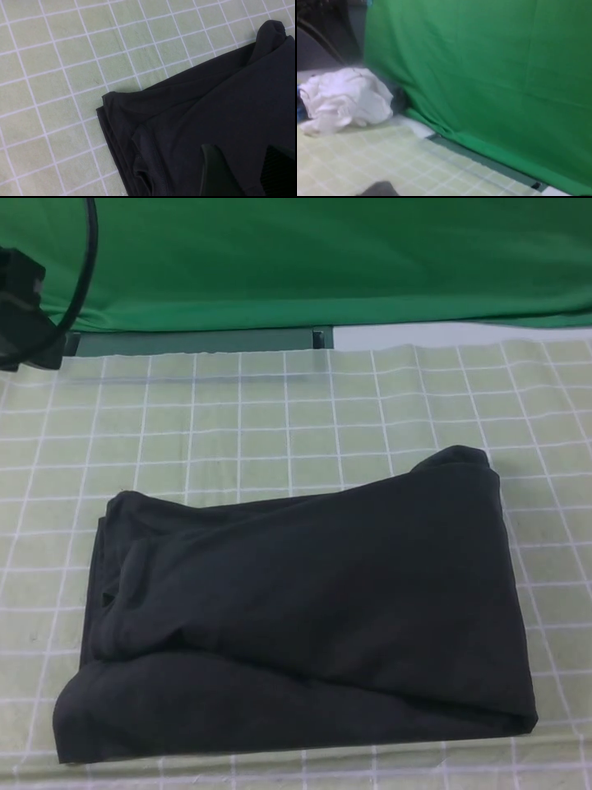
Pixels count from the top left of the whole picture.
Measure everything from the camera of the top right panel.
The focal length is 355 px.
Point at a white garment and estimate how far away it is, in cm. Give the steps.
Position in the image: (343, 100)
Edge pixels: (306, 108), (388, 90)
Size in pixels = sqrt((388 - 306)**2 + (108 - 90)**2) = 84 px
True size ~ 19.1 cm
Distance from the camera = focal length * true size / size in pixels = 355 * 19.1 / 84 = 80.7 cm
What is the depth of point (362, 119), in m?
0.81
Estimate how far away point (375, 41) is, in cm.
97.2
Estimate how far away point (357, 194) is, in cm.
59.6
